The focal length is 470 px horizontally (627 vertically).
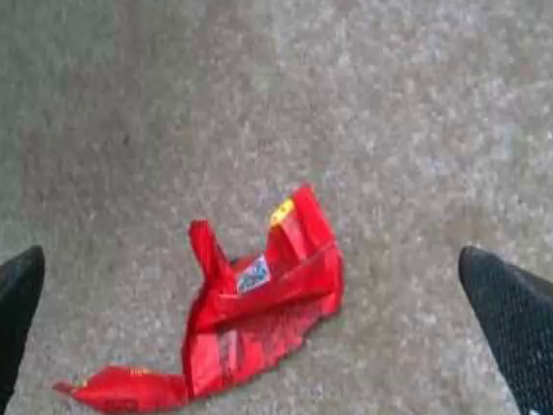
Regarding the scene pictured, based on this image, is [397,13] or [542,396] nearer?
[542,396]

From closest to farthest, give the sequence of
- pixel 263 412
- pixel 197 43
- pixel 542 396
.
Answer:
pixel 542 396
pixel 263 412
pixel 197 43

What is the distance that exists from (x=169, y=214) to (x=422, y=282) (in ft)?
0.35

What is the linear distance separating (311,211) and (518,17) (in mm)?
124

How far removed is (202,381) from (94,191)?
0.268ft

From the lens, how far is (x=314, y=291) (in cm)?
18.5

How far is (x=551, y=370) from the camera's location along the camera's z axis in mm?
95

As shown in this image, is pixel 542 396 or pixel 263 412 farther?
pixel 263 412

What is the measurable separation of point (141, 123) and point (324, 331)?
0.11 metres

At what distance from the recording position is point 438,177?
0.698 ft

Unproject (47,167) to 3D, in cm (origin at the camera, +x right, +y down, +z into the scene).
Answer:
(-10.5, -1.4, 20.7)

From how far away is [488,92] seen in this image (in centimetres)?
22.6

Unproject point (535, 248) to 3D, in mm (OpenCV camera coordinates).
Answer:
(103, 13, 206)

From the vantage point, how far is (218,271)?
7.20 inches

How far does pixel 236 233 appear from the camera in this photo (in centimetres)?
20.2

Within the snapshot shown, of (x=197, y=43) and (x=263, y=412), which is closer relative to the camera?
(x=263, y=412)

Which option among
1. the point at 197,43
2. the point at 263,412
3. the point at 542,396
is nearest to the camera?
the point at 542,396

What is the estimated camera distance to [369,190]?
210mm

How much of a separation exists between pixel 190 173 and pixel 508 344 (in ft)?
0.46

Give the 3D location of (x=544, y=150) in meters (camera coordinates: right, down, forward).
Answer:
(0.112, -0.018, 0.218)

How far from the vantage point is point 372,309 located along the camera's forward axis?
0.20 metres

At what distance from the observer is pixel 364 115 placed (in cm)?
22.0

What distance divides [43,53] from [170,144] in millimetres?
77
